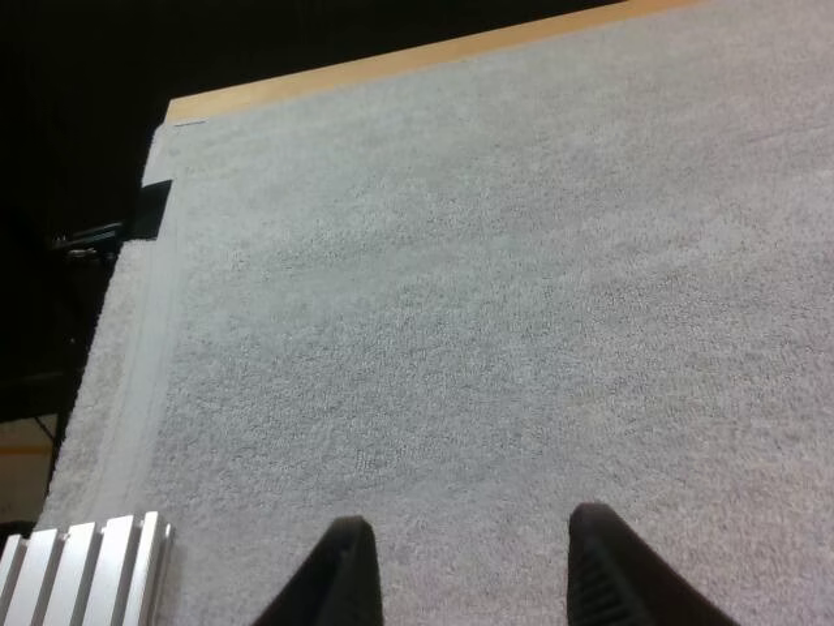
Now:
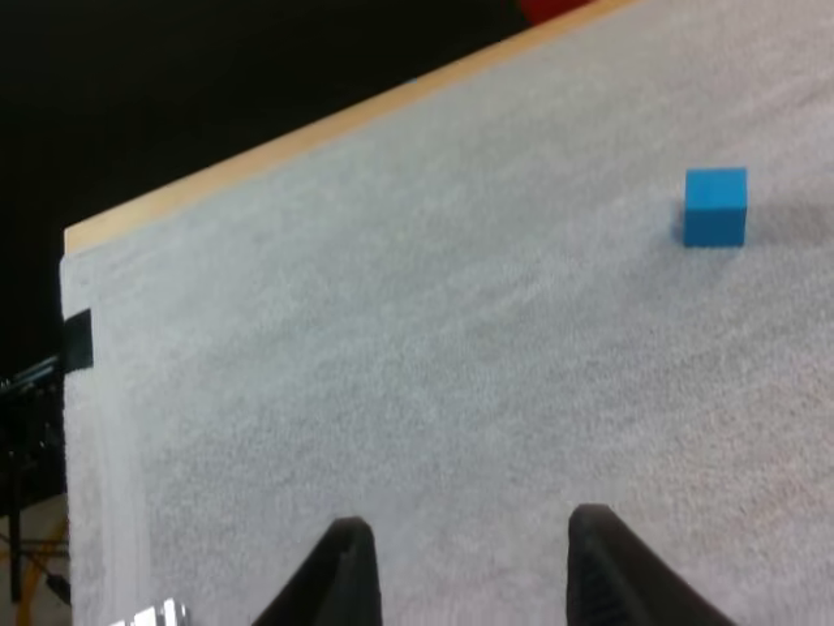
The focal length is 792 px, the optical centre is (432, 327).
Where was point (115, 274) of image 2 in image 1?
[208, 151]
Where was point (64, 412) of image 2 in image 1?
[111, 280]
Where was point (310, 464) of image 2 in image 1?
[363, 397]
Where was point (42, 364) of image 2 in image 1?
[105, 227]
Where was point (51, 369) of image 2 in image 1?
[113, 234]
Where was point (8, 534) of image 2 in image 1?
[60, 423]
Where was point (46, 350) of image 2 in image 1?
[115, 214]
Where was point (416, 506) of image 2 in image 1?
[480, 478]
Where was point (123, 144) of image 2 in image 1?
[259, 41]
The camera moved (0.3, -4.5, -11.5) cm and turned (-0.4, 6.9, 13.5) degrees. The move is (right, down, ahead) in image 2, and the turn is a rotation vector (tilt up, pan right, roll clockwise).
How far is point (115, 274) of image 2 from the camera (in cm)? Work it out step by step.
Match in image 1: (208, 151)
Lens distortion: small
Without the rotation = (208, 151) rotated by (0.4, -6.9, -13.5) degrees = (63, 208)
Shift in y = 208 - 274 = -66 px
Pixels from centre = 208 - 327 = -119 px
Depth = (focal length * move down - pixels from centre * move ahead) / shift = (792 * (-4.5) - (-119) * (-11.5)) / (-66) = (-3564 - 1368.5) / (-66) = -4932.5 / (-66) = 74.7 cm
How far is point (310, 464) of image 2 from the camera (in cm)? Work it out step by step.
Match in image 1: (363, 397)
Lens distortion: small
Without the rotation = (363, 397) rotated by (0.4, -6.9, -13.5) degrees = (284, 418)
Shift in y = 418 - 464 = -46 px
Pixels from centre = 418 - 327 = 91 px
Depth = (focal length * move down - pixels from centre * move ahead) / shift = (792 * (-4.5) - 91 * (-11.5)) / (-46) = (-3564 - (-1046.5)) / (-46) = -2517.5 / (-46) = 54.7 cm
